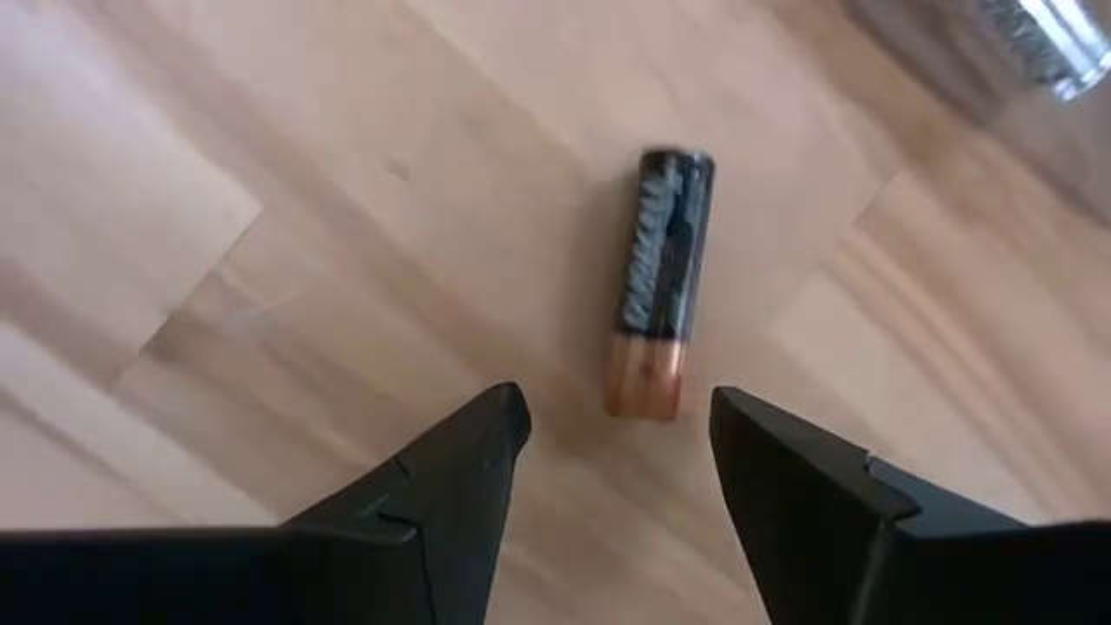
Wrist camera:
the battery at [650, 339] width (real) - 0.5 inches
the battery at [650, 339] long side - 1.9 inches
the battery at [650, 339] observed depth - 3.9 inches
